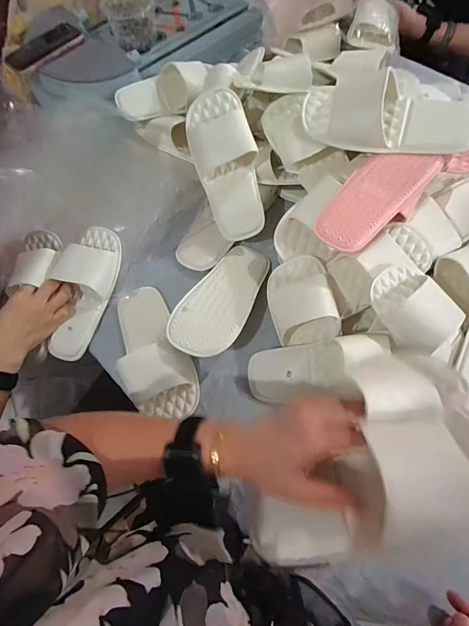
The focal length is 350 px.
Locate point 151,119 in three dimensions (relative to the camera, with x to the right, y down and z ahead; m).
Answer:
(-0.162, -0.377, 0.686)

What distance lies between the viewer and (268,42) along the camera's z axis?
33.68 inches

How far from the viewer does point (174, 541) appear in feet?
1.115

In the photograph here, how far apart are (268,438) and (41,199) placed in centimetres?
64.4

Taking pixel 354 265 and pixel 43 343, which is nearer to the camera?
pixel 354 265

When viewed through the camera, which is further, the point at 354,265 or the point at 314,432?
the point at 354,265

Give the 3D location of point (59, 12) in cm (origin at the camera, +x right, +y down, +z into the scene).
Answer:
(-40.3, -68.9, 81.0)

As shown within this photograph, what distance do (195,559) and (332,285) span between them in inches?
15.22

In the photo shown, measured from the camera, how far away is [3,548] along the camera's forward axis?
21.3cm

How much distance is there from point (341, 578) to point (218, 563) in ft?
0.660

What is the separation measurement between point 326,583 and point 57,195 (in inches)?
30.80

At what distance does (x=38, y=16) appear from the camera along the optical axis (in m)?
0.822

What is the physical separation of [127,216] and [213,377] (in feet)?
1.120

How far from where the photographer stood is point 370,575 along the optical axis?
0.430 metres

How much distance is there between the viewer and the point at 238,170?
0.601 metres

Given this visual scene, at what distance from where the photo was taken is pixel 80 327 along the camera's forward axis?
0.598 meters

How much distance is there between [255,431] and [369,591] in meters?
0.282

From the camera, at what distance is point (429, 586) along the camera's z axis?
1.377 feet

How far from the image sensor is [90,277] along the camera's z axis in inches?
23.54

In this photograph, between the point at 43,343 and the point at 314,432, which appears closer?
the point at 314,432

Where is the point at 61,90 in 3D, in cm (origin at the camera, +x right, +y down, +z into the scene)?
(-32.4, -41.7, 65.9)

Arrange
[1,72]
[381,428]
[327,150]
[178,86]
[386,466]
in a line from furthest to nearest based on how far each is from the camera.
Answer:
1. [1,72]
2. [178,86]
3. [327,150]
4. [381,428]
5. [386,466]

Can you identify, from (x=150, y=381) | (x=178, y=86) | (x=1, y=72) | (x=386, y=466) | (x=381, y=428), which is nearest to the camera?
(x=386, y=466)
